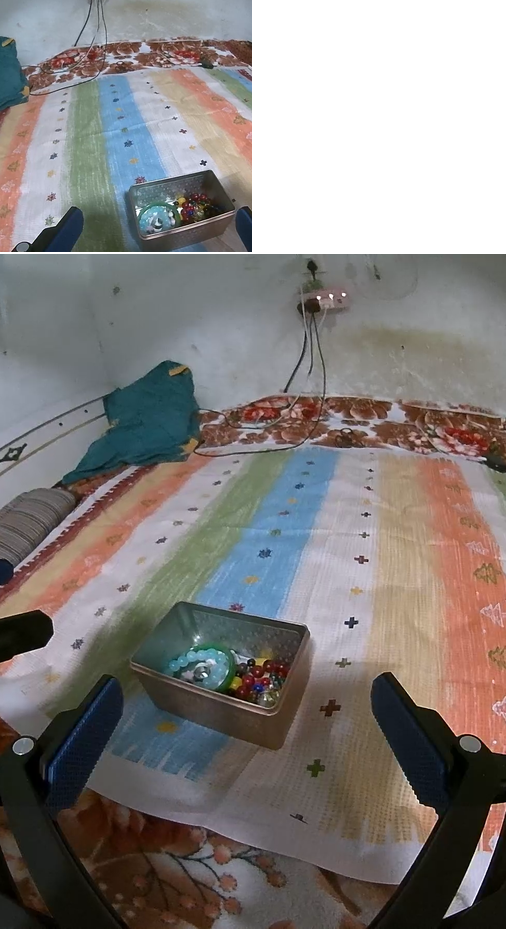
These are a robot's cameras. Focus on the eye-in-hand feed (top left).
depth at the metal tin @ (188,235) ... 21.7cm
the woven striped cloth @ (94,138) depth (from camera) ... 49.2cm
shallower of the spot at (48,224) and the spot at (160,64) ... The spot at (48,224)
the spot at (44,102)-the spot at (49,16) closer to camera ... The spot at (44,102)
the spot at (136,50) distance to camera ... 102.1cm
camera-to-spot at (233,7) distance ... 97.2cm
